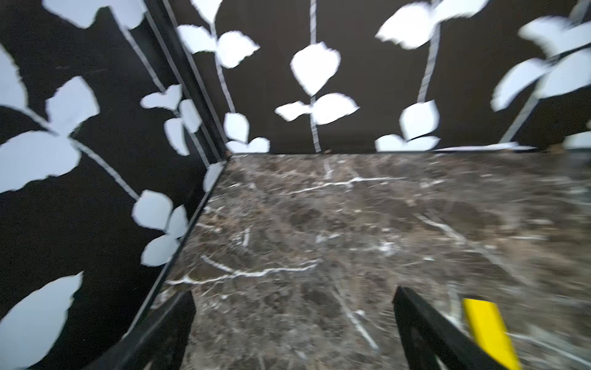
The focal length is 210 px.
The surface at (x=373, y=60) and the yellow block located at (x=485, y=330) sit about 44 cm from each other.
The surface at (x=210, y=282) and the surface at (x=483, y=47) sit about 63 cm from each other.
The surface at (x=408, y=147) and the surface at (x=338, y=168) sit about 19 cm from each other.
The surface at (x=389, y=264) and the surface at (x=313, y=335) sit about 16 cm from each other.
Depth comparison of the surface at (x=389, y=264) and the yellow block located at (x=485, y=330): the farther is the surface at (x=389, y=264).
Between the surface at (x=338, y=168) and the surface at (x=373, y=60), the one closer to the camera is the surface at (x=373, y=60).
